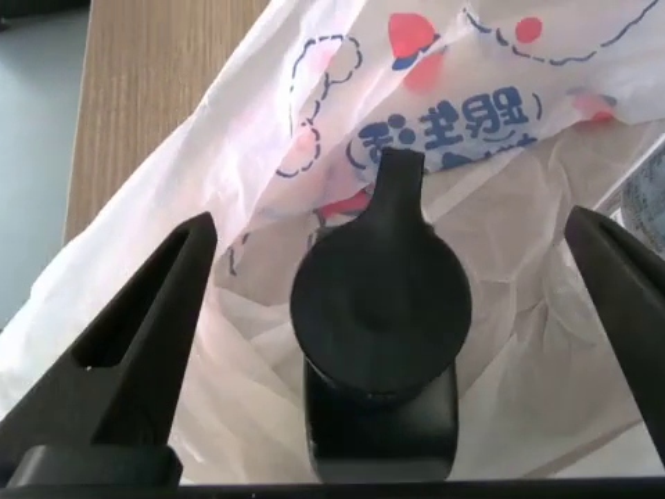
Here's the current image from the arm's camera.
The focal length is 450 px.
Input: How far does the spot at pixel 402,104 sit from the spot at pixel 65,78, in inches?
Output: about 52.0 inches
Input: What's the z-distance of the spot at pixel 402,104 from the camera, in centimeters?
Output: about 24.6 centimeters
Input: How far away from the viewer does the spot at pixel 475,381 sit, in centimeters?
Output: about 19.5 centimeters
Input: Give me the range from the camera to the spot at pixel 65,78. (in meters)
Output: about 1.255 meters
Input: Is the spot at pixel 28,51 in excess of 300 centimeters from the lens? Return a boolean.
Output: false
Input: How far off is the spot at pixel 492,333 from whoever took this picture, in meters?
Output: about 0.205 meters
